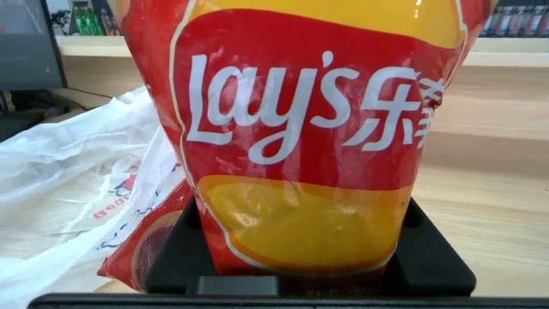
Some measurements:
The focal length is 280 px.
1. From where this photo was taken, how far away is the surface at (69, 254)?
24.2 centimeters
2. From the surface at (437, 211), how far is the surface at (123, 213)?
38.1 centimeters
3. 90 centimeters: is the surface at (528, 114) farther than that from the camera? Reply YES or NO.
NO
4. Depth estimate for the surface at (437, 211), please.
37.5 centimeters
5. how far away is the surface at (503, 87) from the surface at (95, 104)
81.4 centimeters
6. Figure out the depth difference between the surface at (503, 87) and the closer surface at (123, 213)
18.3 centimeters
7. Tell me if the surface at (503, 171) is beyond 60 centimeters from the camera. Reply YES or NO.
NO
